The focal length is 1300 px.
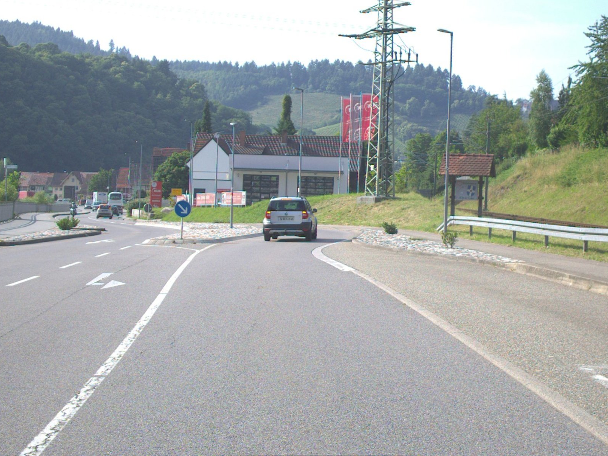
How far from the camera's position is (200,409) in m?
9.39

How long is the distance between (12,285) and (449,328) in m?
9.19

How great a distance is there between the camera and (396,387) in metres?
10.5

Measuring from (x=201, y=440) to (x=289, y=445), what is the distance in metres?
0.57

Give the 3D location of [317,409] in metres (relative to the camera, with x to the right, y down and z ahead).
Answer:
(0.10, 1.31, 9.45)

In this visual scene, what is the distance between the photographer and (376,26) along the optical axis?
7837 centimetres

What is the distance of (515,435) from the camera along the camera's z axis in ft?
27.4

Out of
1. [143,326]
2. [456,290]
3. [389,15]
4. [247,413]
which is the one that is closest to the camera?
[247,413]

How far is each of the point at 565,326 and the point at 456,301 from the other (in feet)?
10.9

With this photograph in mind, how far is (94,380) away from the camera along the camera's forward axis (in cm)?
1077

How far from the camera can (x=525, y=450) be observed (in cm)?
795

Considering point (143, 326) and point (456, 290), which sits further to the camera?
point (456, 290)

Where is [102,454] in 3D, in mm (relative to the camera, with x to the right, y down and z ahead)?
(-1204, 1345, 7796)

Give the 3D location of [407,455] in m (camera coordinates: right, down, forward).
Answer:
(0.63, 1.36, 7.83)

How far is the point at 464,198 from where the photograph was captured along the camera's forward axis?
189ft

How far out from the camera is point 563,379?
10746mm

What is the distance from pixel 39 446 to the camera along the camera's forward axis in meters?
7.98

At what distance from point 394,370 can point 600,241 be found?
24.0 meters

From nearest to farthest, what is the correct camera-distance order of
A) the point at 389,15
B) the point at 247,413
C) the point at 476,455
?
the point at 476,455
the point at 247,413
the point at 389,15

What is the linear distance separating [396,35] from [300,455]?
2780 inches

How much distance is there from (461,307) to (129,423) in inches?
358

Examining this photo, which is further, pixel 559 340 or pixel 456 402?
pixel 559 340

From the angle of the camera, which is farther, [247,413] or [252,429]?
[247,413]
